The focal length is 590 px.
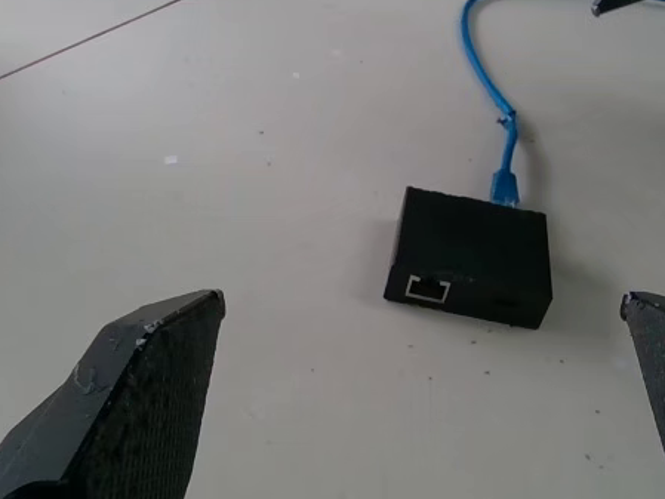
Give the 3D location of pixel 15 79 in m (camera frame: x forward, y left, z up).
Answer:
(0.290, 0.152, 0.082)

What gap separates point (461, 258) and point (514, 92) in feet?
0.518

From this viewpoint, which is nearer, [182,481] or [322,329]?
[182,481]

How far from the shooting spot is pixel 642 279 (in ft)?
0.733

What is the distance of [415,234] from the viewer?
20.9 cm

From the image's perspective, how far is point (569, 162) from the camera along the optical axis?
10.83 inches

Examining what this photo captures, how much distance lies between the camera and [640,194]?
0.262 m

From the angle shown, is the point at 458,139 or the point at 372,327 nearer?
the point at 372,327

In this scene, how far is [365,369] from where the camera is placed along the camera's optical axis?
185 millimetres

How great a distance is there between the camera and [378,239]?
22.9cm

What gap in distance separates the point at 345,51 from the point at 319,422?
9.22 inches

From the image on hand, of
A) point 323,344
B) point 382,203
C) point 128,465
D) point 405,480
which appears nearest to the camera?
point 128,465

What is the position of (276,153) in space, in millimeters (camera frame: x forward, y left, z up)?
(262, 25, 43)

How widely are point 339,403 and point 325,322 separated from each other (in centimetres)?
3.2

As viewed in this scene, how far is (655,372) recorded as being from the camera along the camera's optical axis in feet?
0.294

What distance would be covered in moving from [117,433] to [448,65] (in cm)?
31.1

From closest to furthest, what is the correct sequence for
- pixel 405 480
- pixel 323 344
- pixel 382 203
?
pixel 405 480 → pixel 323 344 → pixel 382 203

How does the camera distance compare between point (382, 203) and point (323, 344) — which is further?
point (382, 203)

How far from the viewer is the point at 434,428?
0.563 feet

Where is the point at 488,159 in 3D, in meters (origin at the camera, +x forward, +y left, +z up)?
(0.272, -0.073, 0.043)

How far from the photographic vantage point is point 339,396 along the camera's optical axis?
0.580 ft

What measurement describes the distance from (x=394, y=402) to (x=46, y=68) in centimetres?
24.3

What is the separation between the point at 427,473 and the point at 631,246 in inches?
5.49
